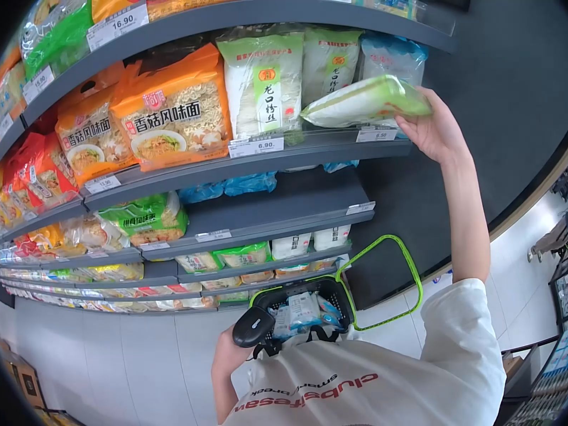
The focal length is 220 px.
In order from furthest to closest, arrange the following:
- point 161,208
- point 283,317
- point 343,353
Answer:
1. point 283,317
2. point 161,208
3. point 343,353

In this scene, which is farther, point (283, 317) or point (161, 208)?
point (283, 317)

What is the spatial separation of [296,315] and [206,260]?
633 mm

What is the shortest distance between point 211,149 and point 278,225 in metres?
0.360

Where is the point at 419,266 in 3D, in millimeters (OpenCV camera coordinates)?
(528, 216, 716)

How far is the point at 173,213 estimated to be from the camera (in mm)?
555

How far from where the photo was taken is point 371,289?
1.236 meters

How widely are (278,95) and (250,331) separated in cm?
44.6

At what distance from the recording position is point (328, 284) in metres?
1.221

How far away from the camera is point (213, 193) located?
698 mm

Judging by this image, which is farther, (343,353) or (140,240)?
(140,240)

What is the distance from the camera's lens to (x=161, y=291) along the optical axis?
1015 millimetres

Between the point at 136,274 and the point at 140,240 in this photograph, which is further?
the point at 136,274

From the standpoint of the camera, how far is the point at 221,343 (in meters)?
0.381

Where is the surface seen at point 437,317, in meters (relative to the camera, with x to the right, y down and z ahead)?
(0.241, 0.171, 0.253)

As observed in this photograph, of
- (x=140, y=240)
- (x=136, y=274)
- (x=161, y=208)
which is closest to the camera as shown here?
(x=161, y=208)

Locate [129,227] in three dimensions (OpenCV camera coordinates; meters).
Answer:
(-0.451, 0.046, 0.514)

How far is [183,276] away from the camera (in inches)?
34.02

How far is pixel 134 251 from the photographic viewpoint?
0.602 metres

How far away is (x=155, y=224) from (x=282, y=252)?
0.502 meters

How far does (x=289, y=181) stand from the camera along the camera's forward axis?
0.773 metres

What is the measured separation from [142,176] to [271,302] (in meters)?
1.141

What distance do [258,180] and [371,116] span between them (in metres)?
0.454
